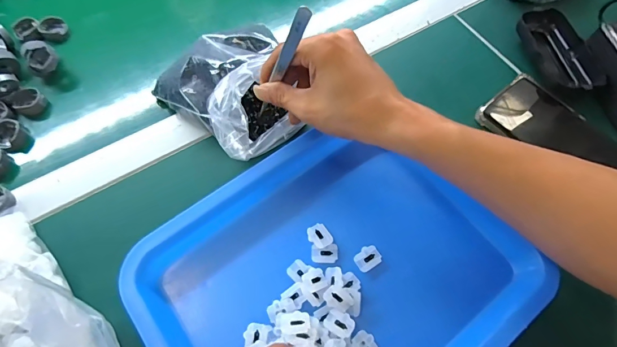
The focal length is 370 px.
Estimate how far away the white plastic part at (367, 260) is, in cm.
30.9
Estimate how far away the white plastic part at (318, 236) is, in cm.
31.4
